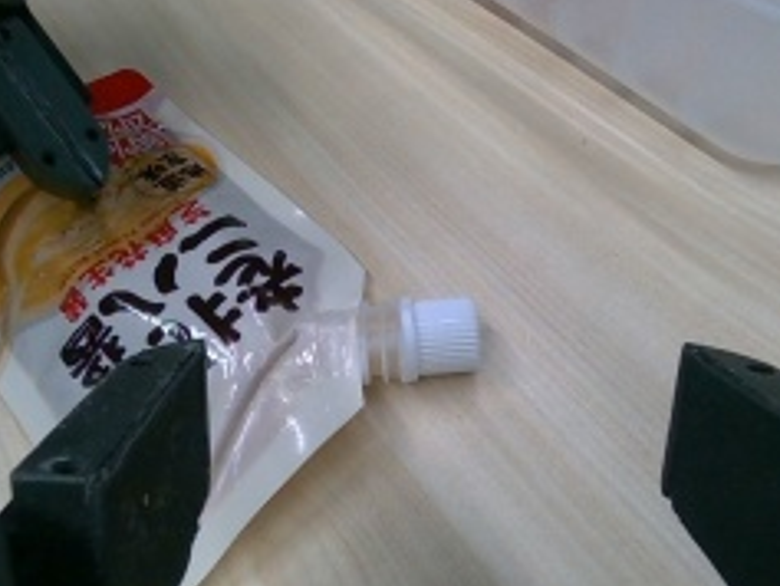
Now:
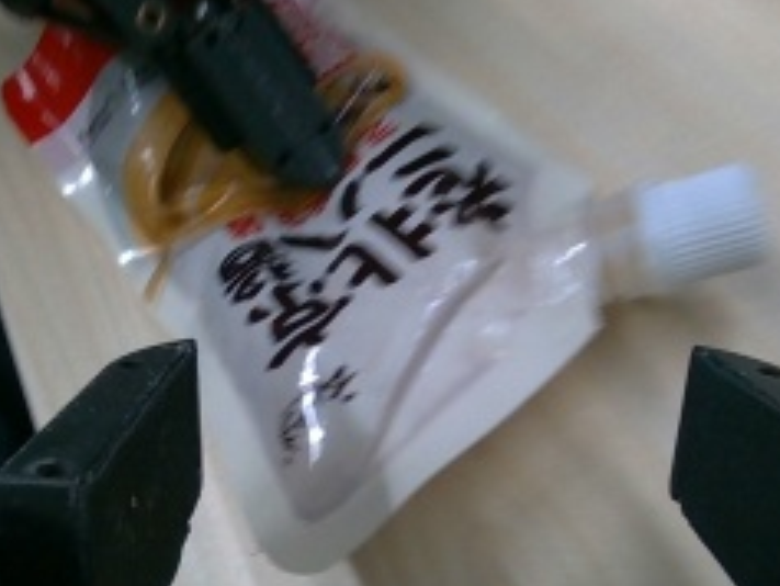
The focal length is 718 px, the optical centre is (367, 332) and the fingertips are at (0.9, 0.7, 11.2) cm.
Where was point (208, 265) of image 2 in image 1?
[49, 346]
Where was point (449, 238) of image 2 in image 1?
[253, 321]
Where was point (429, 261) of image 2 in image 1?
[239, 343]
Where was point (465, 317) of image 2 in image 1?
[267, 389]
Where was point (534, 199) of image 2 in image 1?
[321, 280]
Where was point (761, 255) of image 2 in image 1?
[481, 360]
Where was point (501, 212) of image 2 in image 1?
[296, 292]
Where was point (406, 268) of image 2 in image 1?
[222, 349]
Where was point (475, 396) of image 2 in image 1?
[271, 457]
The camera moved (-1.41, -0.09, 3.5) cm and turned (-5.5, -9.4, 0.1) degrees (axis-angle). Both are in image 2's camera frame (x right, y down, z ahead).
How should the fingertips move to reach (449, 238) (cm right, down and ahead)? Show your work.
Match in image 1: (253, 321)
Lens distortion: small
Without the rotation = (253, 321) rotated by (5.5, 9.4, -0.1) degrees = (371, 252)
Disparity in x = 371 - 449 = -78 px
Pixels from centre = 371 - 367 = 4 px
Depth = (focal length × move right - pixels from centre × move ahead) / disparity = (718 × (-1.41) - 4 × 3.5) / (-78) = (-1012.38 - 14) / (-78) = -1026.38 / (-78) = 13.2 cm
Right of the camera = (x - centre x) × depth / focal length = (449 - 367) × 13.2 / 718 = 1.5 cm
Down from the camera = (y - centre y) × depth / focal length = (238 - 332) × 13.2 / 718 = -1.7 cm
Offset = (right, down, depth) - fingertips = (1.5, -1.7, 13.2) - (0.9, 0.7, 11.2) = (0.6, -2.4, 2.0) cm
Between the fingers? no
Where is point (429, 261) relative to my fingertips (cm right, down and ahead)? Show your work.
Match in image 1: (239, 343)
Lens distortion: small
Without the rotation = (239, 343) rotated by (5.5, 9.4, -0.1) degrees = (358, 274)
Disparity in x = 358 - 429 = -71 px
Pixels from centre = 358 - 367 = -9 px
Depth = (focal length × move right - pixels from centre × move ahead) / disparity = (718 × (-1.41) - (-9) × 3.5) / (-71) = (-1012.38 - (-31.5)) / (-71) = -980.88 / (-71) = 13.8 cm
Right of the camera = (x - centre x) × depth / focal length = (429 - 367) × 13.8 / 718 = 1.2 cm
Down from the camera = (y - centre y) × depth / focal length = (261 - 332) × 13.8 / 718 = -1.4 cm
Offset = (right, down, depth) - fingertips = (1.2, -1.4, 13.8) - (0.9, 0.7, 11.2) = (0.3, -2.1, 2.6) cm
Between the fingers? no
